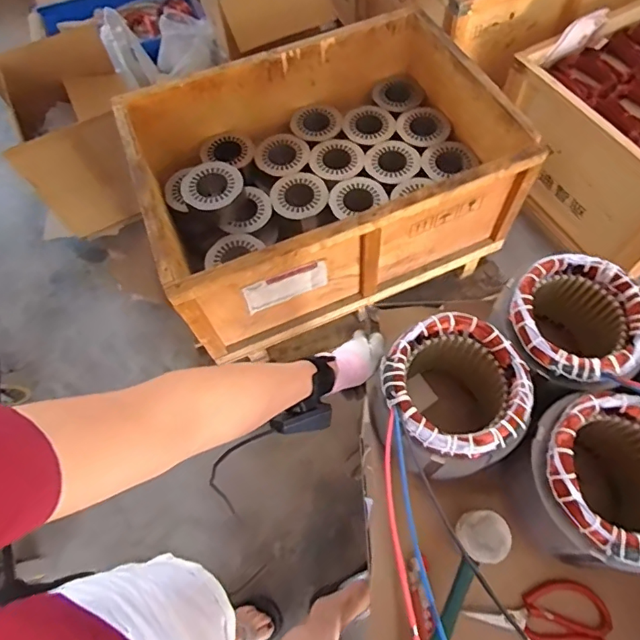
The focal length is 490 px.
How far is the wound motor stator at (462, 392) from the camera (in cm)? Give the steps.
Edges: (450, 311), (450, 480)
Real size ≈ 18.9 cm
Size in the image = 480 − 311 = 169 px
Depth = focal length × real size / size in the image = 490 × 18.9 / 169 = 54.8 cm
